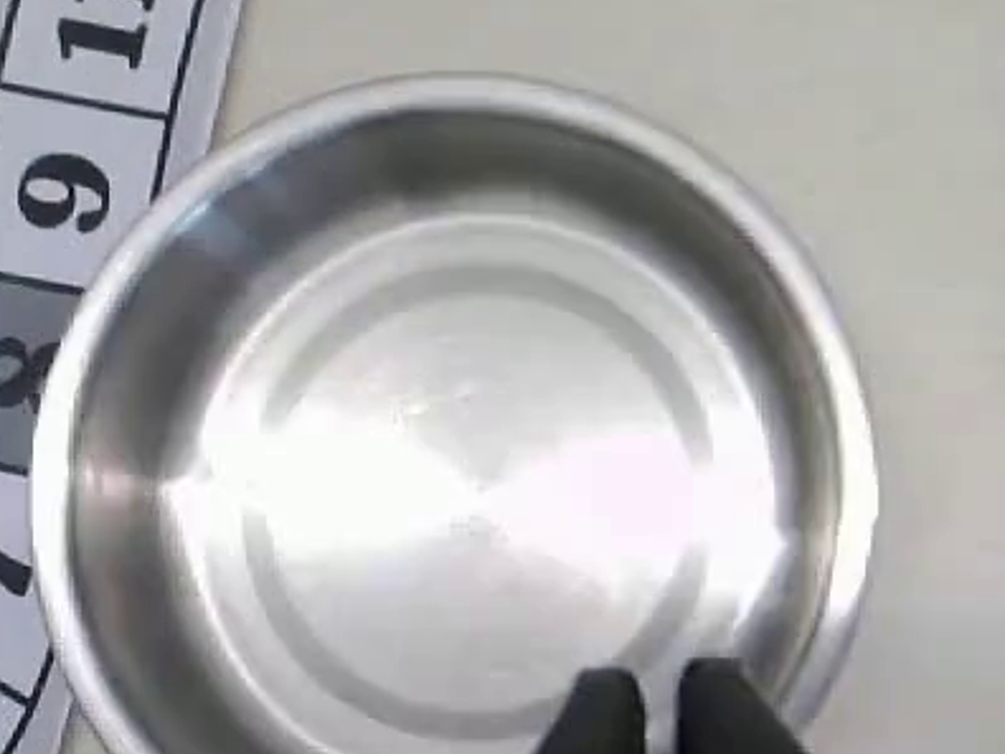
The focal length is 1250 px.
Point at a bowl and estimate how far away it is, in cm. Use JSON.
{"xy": [455, 402], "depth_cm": 30.6}
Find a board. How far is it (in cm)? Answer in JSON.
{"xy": [16, 64], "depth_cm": 31.4}
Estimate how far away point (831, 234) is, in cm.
30.8
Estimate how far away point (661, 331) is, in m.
0.30
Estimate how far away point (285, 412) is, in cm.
30.7
